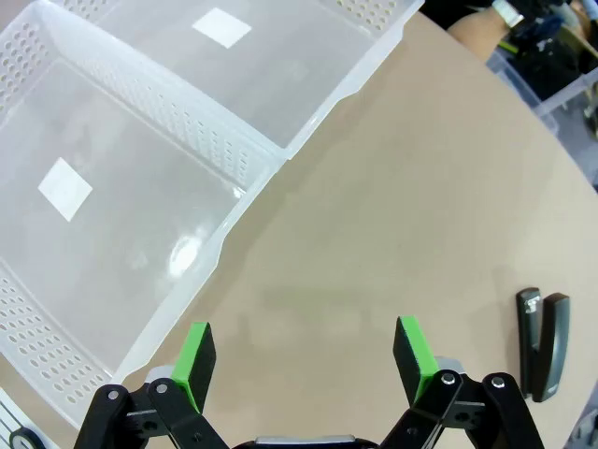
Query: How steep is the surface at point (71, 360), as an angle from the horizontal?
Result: ~84 deg
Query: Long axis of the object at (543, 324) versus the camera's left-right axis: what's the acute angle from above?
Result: ~82 deg
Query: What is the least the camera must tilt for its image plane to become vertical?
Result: ~78 deg
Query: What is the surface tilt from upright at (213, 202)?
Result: ~89 deg
